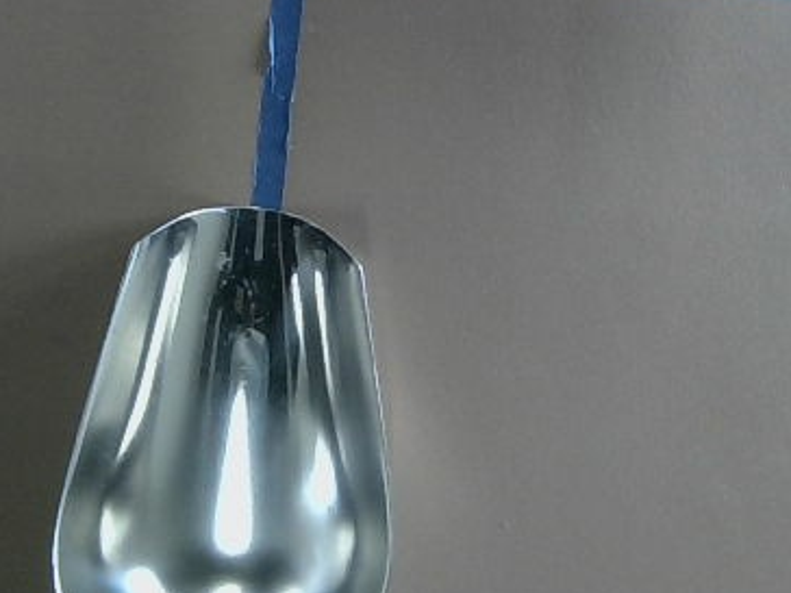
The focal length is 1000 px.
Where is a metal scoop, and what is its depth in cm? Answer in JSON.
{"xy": [222, 522], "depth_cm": 30.2}
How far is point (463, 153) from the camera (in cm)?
32.6
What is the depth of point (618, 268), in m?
0.330
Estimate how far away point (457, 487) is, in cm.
33.3
